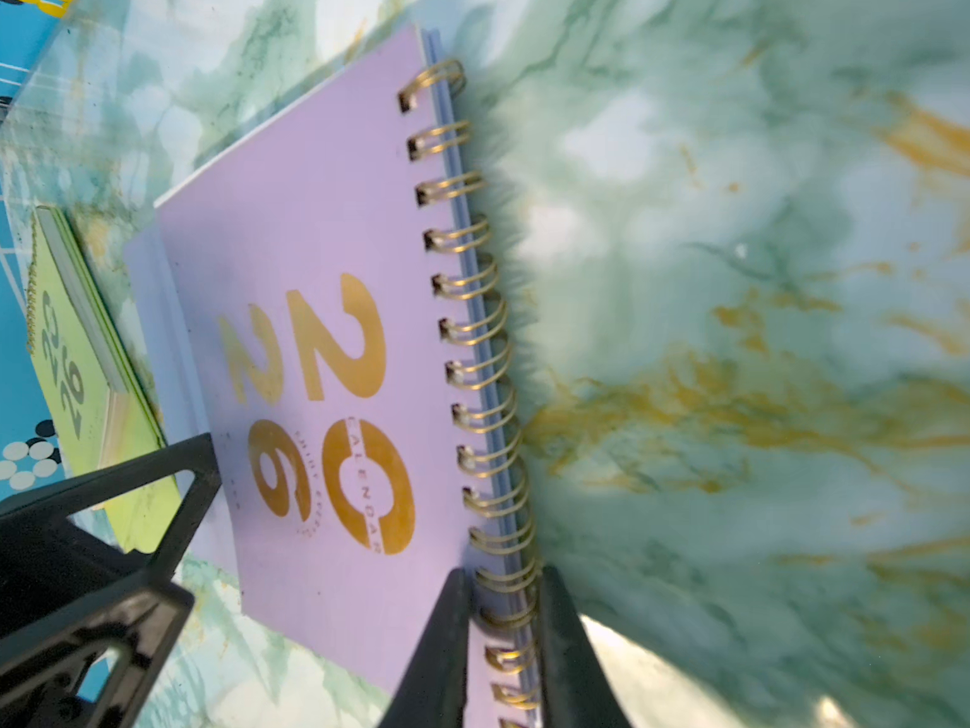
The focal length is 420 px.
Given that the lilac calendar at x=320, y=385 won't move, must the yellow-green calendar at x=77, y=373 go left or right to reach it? Right
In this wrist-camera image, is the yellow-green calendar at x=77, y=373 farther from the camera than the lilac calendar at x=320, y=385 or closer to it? Farther
